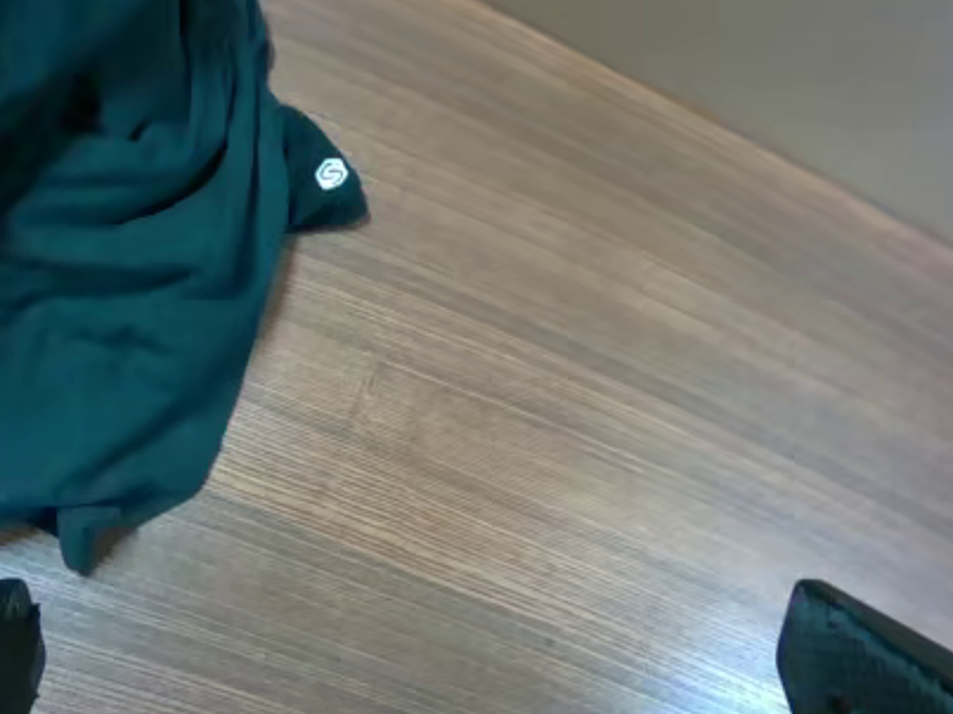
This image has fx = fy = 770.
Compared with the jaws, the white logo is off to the left.
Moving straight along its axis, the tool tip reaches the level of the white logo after 37 cm.
